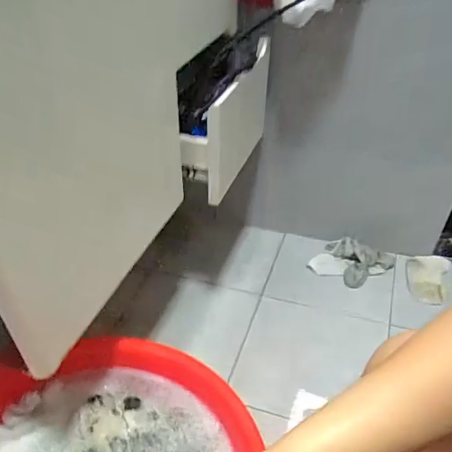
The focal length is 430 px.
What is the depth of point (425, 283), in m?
1.020
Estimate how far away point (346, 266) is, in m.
1.056
